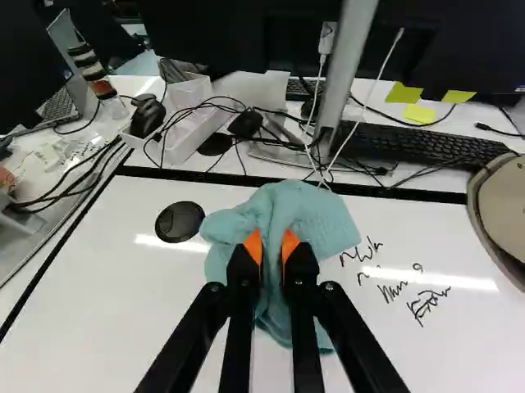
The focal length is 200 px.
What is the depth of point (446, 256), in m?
0.326
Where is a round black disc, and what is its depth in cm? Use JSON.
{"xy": [179, 222], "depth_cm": 36.0}
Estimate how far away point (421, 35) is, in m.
0.312
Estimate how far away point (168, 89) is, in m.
0.467
